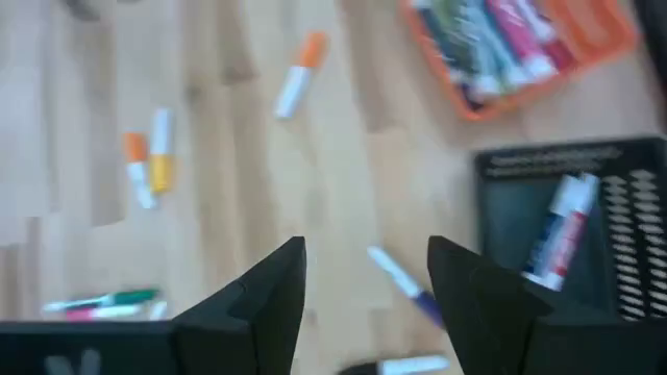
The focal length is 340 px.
Input: How far must you still advance to be level with the black basket at <617, 275>, in inches? Reply in plain English.
Output: Something like 4.2 inches.
Input: I'm trying to aim at the black basket at <617, 275> — tell me the sideways and up/down shift. I need it in inches. Reply in plain English.
Output: Shift 7.5 inches right and 3.4 inches down.
